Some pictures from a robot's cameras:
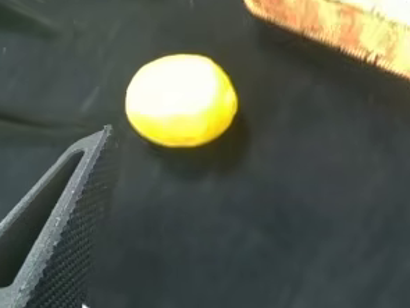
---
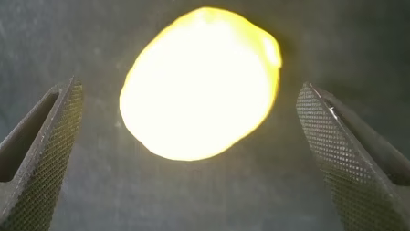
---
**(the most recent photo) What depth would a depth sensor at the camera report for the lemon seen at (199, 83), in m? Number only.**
0.13

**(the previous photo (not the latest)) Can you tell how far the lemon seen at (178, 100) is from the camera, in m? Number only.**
0.31

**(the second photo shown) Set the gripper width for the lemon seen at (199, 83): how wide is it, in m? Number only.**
0.07

